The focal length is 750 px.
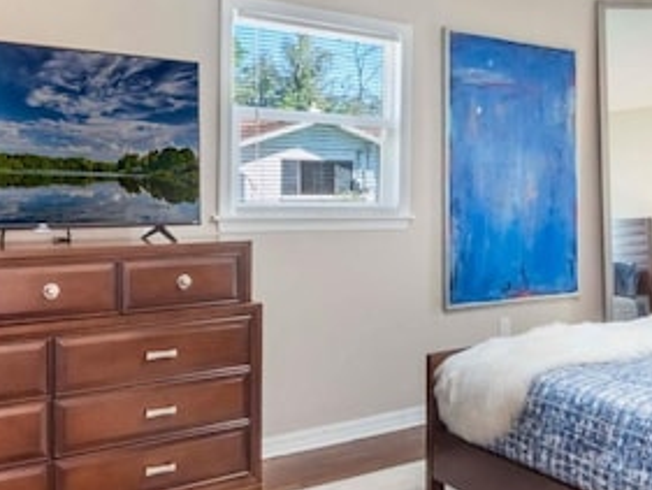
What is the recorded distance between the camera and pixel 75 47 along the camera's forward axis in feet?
11.1

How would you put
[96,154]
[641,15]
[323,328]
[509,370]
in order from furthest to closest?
[641,15]
[323,328]
[96,154]
[509,370]

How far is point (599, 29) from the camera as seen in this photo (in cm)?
479

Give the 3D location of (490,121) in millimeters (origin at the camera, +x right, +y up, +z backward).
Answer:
(998, 741, -4406)

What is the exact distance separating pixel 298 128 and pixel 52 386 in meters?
1.73

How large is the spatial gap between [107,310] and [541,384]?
5.26ft

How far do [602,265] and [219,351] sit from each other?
9.29 feet

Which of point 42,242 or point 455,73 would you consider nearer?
point 42,242

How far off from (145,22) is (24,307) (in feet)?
4.69

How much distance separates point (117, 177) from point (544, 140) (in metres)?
2.63

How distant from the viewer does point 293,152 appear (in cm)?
392

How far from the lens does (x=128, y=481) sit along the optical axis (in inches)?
118

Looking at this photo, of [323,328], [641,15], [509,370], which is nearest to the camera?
[509,370]

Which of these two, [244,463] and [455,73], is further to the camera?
[455,73]

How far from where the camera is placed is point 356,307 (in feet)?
13.4

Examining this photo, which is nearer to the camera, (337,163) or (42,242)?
(42,242)

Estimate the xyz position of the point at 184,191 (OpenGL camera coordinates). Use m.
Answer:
(-0.58, 0.23, -3.33)

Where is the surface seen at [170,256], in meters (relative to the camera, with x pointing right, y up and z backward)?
(-0.58, -0.04, -3.05)

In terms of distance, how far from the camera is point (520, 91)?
177 inches

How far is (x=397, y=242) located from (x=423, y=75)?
96cm

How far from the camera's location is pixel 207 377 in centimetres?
314

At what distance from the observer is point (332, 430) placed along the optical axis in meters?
4.01

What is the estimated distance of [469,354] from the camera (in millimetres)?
2915
